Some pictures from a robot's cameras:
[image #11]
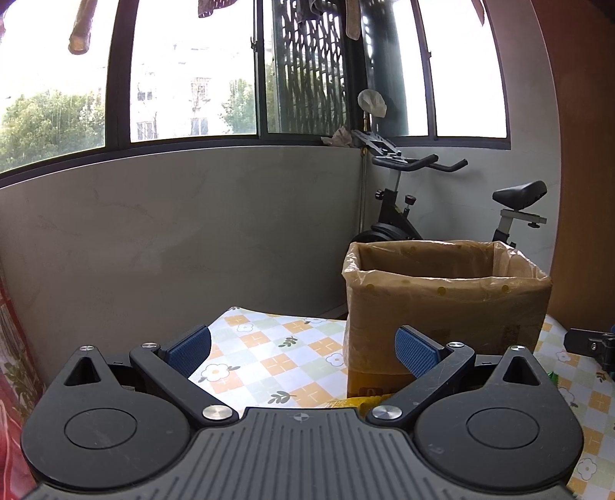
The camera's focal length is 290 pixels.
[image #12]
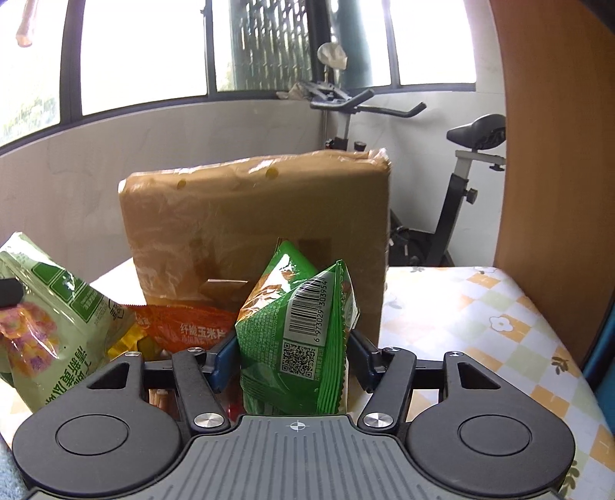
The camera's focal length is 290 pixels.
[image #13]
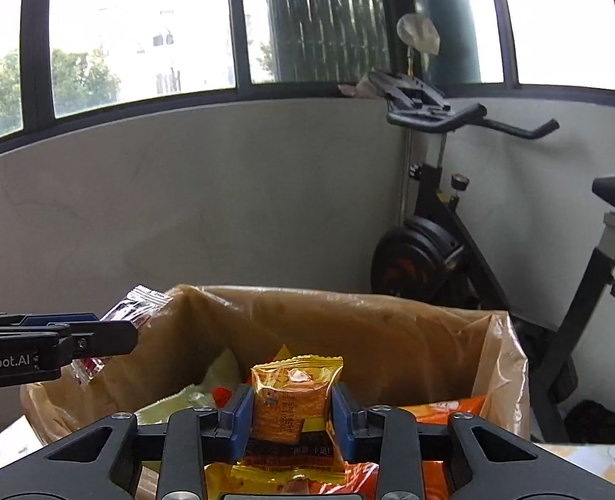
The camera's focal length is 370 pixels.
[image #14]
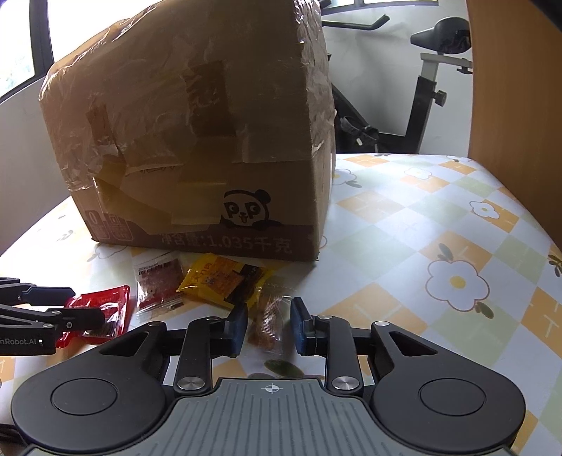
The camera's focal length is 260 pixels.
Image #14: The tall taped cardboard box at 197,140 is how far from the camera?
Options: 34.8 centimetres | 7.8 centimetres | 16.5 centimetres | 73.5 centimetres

16.5 centimetres

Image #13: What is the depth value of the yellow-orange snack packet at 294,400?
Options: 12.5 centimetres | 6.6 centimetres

12.5 centimetres

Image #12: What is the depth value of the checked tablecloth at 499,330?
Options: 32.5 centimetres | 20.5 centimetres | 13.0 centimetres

32.5 centimetres

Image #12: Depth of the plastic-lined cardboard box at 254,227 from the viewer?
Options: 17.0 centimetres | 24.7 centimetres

24.7 centimetres

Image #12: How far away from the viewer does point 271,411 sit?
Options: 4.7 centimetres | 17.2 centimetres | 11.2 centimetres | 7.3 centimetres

11.2 centimetres

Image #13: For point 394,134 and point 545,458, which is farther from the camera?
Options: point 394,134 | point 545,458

point 394,134

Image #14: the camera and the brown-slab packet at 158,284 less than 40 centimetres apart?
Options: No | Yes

Yes

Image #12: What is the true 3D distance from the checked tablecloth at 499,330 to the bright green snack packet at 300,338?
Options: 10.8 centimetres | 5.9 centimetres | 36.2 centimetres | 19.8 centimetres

36.2 centimetres

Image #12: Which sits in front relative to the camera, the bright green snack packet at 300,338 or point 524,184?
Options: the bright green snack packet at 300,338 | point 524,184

the bright green snack packet at 300,338

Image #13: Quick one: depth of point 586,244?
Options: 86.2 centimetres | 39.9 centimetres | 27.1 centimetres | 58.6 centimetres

86.2 centimetres

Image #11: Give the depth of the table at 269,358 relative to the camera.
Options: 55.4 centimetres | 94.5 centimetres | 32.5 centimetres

55.4 centimetres

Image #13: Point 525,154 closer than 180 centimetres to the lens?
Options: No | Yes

Yes

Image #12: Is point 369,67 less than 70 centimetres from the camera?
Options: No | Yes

No

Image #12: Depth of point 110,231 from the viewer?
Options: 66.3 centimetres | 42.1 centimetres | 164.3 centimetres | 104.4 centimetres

104.4 centimetres

